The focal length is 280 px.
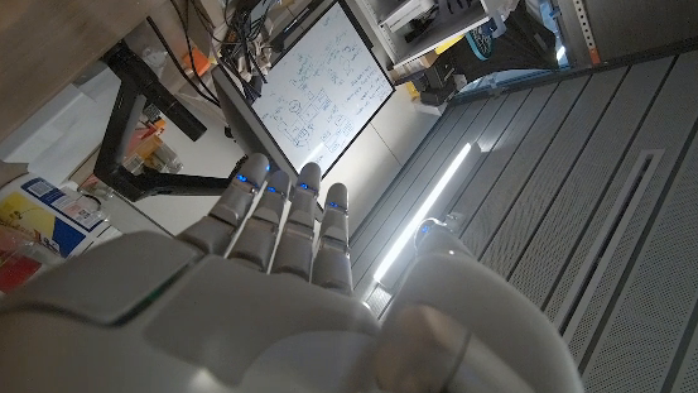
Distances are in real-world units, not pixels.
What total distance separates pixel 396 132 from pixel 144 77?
7.856 feet

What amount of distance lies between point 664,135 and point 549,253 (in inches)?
30.89

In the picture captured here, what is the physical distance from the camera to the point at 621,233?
126.3 centimetres

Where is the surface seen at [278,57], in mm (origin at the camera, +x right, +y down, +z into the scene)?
(-470, -846, 1873)

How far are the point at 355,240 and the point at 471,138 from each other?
128.1 centimetres

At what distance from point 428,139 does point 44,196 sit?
270.3cm

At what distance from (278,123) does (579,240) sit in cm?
182.7

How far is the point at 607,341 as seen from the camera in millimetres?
1054

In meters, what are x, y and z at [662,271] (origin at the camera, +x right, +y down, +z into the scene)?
(1.215, 0.269, 1.095)

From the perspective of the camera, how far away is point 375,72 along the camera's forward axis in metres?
2.289

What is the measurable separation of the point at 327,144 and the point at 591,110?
1730 mm

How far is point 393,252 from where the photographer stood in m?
1.888

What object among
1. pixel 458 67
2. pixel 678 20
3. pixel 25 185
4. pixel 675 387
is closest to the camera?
pixel 25 185

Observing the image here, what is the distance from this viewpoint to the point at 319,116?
2.087m

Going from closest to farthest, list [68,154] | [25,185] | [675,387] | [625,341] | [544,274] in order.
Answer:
1. [25,185]
2. [68,154]
3. [675,387]
4. [625,341]
5. [544,274]

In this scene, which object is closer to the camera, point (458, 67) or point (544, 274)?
point (544, 274)

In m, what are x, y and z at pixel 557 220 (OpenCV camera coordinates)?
(1.091, 0.118, 1.479)

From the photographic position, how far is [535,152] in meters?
1.863

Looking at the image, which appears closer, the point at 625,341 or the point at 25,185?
the point at 25,185

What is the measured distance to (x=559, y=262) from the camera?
1336 mm

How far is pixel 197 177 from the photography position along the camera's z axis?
2.398 ft

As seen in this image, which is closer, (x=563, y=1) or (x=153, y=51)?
(x=153, y=51)

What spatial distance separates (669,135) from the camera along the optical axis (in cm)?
140.8
